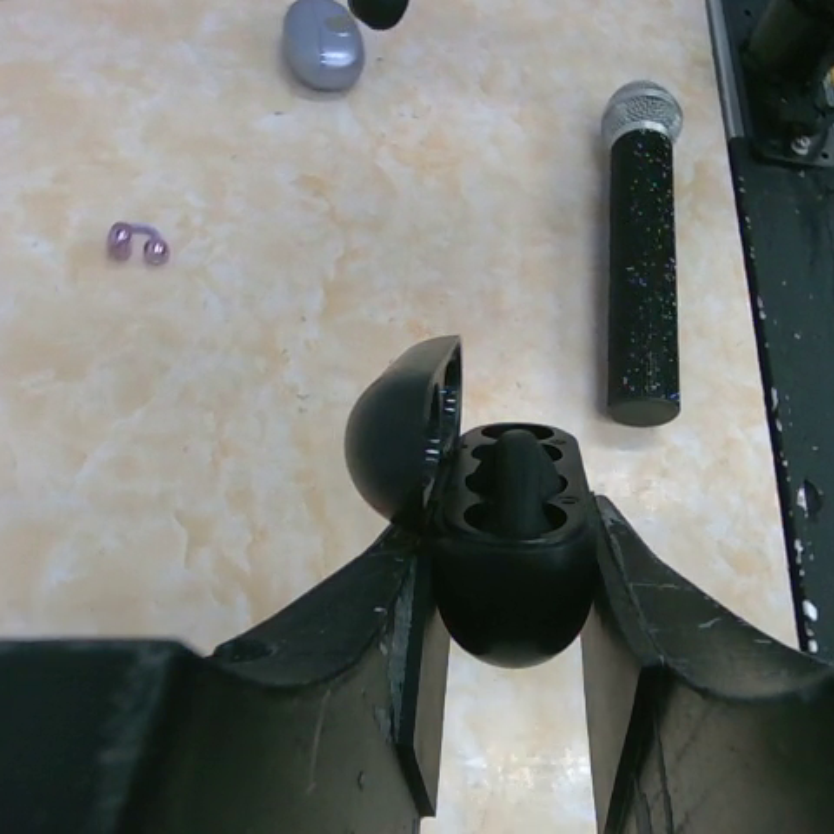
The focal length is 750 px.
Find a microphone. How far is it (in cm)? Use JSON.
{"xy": [640, 117], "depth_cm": 46.4}
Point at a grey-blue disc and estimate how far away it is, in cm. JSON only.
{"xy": [318, 33], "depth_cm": 45.5}
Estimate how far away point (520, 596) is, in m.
0.100
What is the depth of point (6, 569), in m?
0.322
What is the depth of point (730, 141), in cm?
53.8
